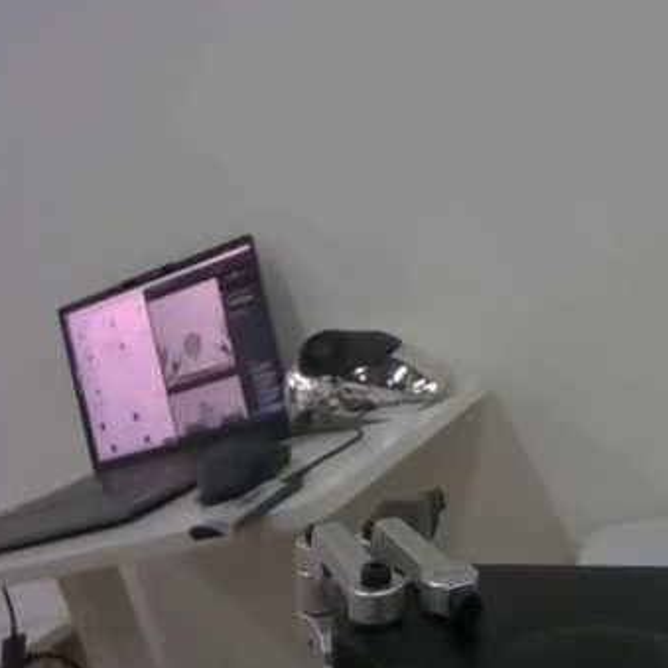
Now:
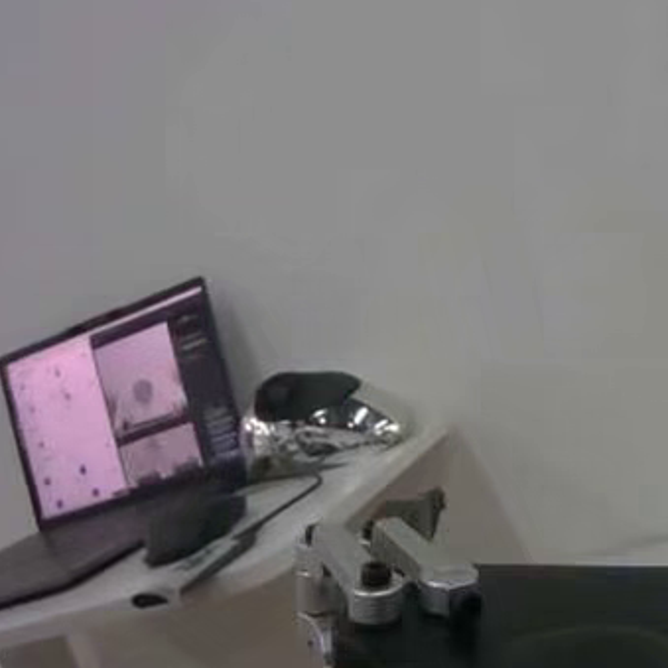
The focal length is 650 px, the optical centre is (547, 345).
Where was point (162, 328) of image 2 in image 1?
[211, 283]
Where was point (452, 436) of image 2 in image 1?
[487, 399]
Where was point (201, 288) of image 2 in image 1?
[250, 245]
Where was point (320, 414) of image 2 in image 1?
[360, 372]
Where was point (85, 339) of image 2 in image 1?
[138, 293]
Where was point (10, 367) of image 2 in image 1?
[70, 317]
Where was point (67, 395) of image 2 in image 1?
[122, 345]
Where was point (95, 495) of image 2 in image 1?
[147, 441]
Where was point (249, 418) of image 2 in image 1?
[292, 373]
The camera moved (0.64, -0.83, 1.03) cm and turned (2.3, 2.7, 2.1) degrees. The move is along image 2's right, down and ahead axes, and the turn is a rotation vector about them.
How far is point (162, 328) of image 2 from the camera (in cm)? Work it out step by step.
In image 1: (211, 283)
Lens distortion: small
Corrected for the turn = (211, 283) rotated by (-2.3, -2.7, -2.1) degrees = (171, 321)
Parallax in x = 171 - 162 = 9 px, too small to triangulate
Depth by eye: about 81.7 cm
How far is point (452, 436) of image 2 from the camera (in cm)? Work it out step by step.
In image 1: (487, 399)
Lens distortion: small
Corrected for the turn = (487, 399) rotated by (-2.3, -2.7, -2.1) degrees = (458, 428)
Parallax in y = 428 - 436 = -8 px, too small to triangulate
Depth by eye: about 77.6 cm
